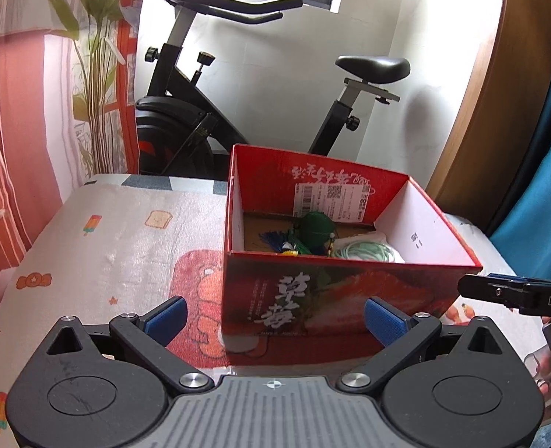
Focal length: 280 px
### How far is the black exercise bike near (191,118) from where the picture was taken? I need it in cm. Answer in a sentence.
The black exercise bike near (191,118) sits about 78.1 cm away.

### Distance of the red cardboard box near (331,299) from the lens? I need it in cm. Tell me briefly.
Roughly 25.3 cm.

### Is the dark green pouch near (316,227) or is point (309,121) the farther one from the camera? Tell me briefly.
Probably point (309,121).

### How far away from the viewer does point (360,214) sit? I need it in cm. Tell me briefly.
Estimated at 46.4 cm.

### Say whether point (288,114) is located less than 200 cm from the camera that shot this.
Yes

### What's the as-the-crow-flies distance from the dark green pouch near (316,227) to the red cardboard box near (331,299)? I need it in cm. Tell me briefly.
Best guess: 15.8 cm.

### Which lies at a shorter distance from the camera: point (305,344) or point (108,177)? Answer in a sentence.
That would be point (305,344).

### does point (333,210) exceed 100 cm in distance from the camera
No

